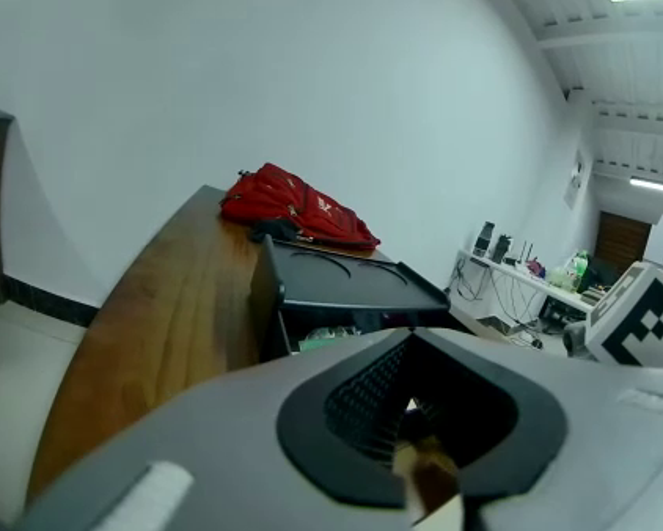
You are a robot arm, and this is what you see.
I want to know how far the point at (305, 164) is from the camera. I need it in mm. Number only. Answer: 928
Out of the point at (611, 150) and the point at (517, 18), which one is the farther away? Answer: point at (611, 150)
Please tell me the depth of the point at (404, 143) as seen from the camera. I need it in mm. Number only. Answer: 1022
